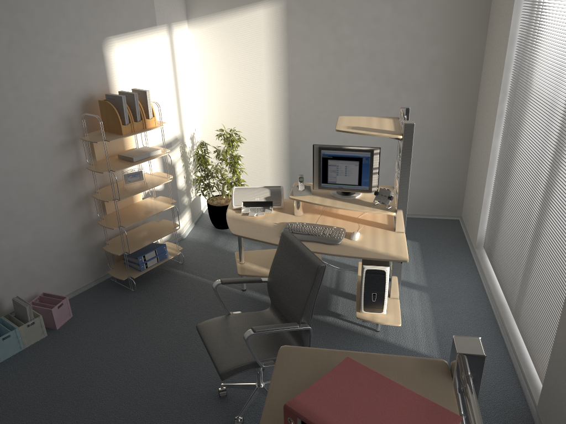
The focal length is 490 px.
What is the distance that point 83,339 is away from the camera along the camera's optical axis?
3772mm

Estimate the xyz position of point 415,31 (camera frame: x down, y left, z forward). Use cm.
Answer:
(-177, -130, 480)

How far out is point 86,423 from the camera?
304 cm

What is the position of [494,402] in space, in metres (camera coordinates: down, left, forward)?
(1.21, -1.34, 3.10)

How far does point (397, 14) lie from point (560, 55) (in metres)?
2.01

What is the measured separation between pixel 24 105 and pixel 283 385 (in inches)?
128

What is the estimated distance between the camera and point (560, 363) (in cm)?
270

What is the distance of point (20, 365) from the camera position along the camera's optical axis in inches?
139

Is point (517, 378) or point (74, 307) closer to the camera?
point (517, 378)

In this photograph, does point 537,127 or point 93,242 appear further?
point 93,242

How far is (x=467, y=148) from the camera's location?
5.19 m

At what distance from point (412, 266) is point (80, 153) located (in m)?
3.12

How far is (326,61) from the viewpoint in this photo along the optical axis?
5056 mm

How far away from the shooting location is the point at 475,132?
198 inches

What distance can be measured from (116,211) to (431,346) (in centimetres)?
270

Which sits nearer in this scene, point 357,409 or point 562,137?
point 357,409

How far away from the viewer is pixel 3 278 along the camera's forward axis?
379 cm

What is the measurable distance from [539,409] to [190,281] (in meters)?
2.89

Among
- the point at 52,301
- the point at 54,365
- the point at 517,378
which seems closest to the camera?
the point at 517,378

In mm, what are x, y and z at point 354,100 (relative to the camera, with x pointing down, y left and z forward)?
(-1176, -756, 5177)

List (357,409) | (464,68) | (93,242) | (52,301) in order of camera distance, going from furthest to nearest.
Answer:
(464,68) → (93,242) → (52,301) → (357,409)

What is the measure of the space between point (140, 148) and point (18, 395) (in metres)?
2.14

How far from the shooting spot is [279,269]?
3022 mm
